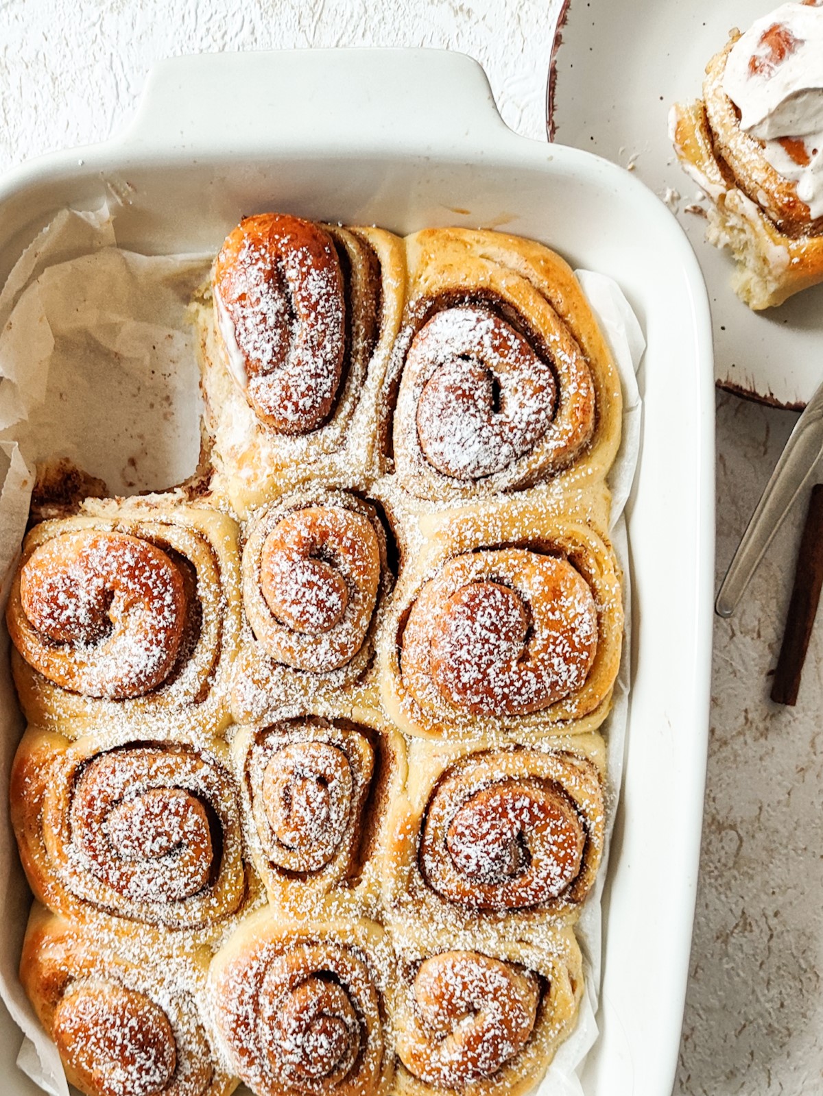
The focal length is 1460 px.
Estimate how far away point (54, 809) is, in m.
0.469
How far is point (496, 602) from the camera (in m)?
0.460
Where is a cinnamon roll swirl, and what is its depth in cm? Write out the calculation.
Location: (296, 349)
Edge pixels: (244, 516), (325, 225)
Size in pixels = sqrt((325 - 244)**2 + (516 - 225)**2) = 302 px
Real size ~ 9.8 cm
Distance = focal length * real size / size in pixels = 1460 * 9.8 / 302 = 47.4 cm
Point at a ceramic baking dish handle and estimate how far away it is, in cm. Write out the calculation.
Location: (314, 102)
Edge pixels: (140, 105), (492, 99)
Size in pixels = sqrt((492 - 140)**2 + (105 - 99)**2) = 352 px
Real size ~ 10.9 cm
Distance = focal length * real size / size in pixels = 1460 * 10.9 / 352 = 45.2 cm
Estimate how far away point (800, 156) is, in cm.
50.3
